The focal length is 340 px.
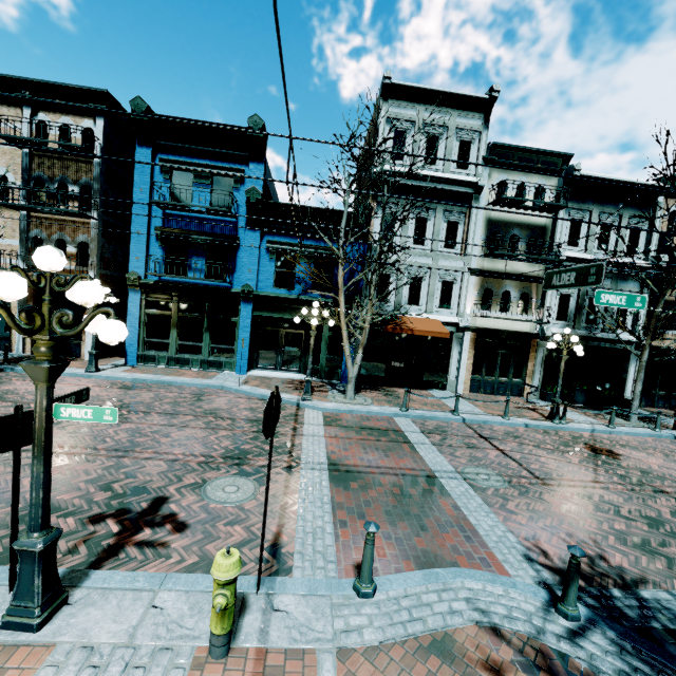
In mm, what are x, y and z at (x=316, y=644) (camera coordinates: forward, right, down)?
(3434, -220, 3117)

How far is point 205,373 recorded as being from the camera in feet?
51.0

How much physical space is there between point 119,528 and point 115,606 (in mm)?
1641

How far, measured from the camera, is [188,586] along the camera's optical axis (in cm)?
395

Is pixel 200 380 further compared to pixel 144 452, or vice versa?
pixel 200 380

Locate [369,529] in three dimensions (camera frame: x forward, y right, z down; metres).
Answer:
(4.04, 0.37, 2.29)

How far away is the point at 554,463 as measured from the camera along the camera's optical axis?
30.7 ft

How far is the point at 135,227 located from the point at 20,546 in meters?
15.1

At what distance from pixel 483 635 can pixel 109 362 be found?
17.2 m

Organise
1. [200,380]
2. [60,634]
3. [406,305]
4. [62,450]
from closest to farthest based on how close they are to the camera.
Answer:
1. [60,634]
2. [62,450]
3. [200,380]
4. [406,305]

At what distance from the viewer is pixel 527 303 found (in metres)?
17.4

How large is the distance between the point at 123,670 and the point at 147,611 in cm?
60

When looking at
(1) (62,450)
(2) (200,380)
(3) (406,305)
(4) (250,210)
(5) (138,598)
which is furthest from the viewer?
(3) (406,305)

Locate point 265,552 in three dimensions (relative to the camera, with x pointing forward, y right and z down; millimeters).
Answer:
(4828, -1034, 3070)

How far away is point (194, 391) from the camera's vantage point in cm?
1281

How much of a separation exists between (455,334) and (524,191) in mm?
7953

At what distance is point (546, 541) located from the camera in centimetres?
579

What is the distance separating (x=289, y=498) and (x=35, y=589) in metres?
3.67

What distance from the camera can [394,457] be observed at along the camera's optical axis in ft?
28.1

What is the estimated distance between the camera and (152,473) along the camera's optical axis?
261 inches

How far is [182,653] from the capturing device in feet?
10.6

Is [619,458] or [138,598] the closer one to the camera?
[138,598]

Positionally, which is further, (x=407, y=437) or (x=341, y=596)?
(x=407, y=437)
